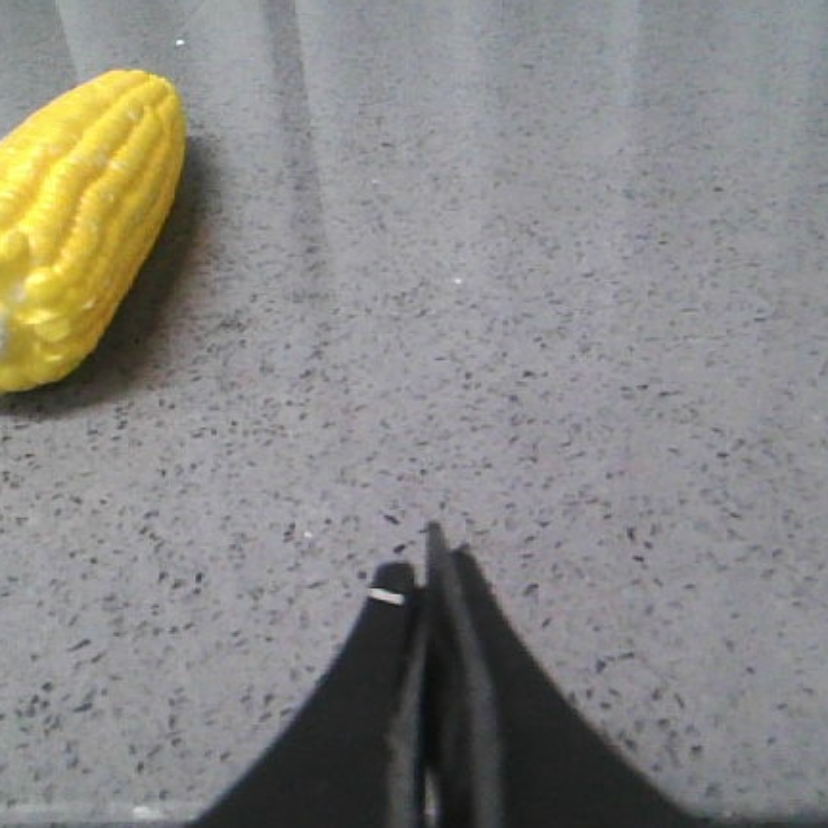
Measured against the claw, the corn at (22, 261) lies left.
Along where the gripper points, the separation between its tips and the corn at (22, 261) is 11.1cm.
